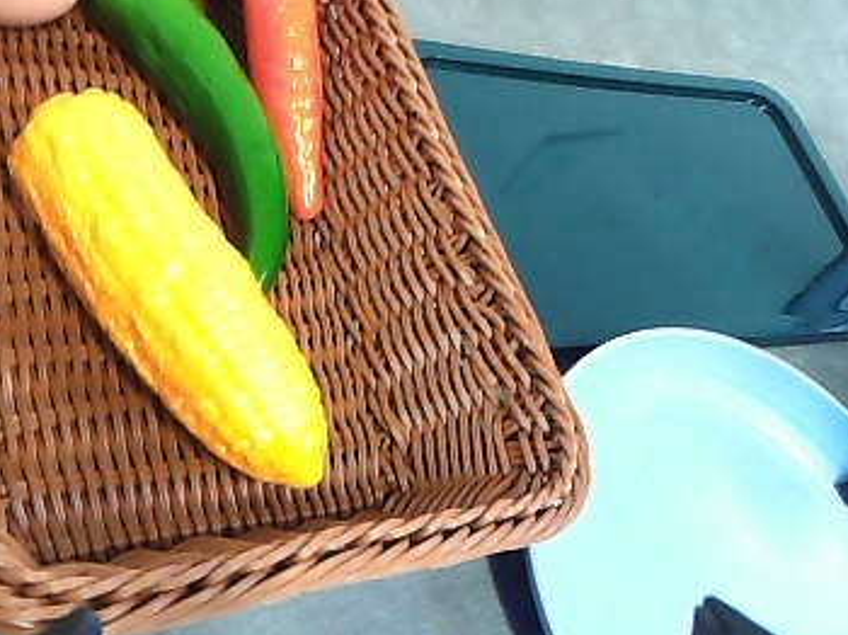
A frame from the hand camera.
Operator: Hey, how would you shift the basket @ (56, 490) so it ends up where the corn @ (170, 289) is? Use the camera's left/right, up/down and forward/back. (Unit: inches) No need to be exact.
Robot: Right 1 inch / up 2 inches / back 0 inches.
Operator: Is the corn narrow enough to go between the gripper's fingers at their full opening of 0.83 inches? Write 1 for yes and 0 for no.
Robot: 0
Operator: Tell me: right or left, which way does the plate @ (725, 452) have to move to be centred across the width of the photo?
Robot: Left.
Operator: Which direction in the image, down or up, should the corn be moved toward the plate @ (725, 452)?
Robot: Down.
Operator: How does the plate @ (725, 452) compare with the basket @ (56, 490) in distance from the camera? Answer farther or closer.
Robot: Farther.
